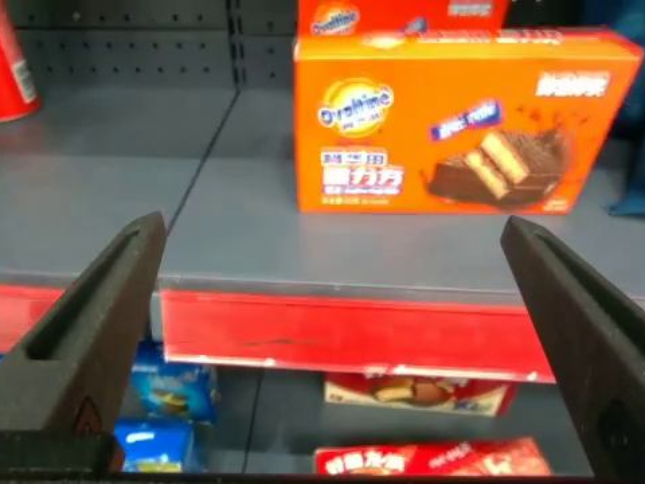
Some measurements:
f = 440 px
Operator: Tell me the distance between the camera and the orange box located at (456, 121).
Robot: About 10.1 inches from the camera.
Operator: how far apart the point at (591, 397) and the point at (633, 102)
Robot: 13.9 inches
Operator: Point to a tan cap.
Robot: I can't find the tan cap in this picture.
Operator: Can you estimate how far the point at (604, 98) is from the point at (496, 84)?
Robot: Approximately 2.3 inches.
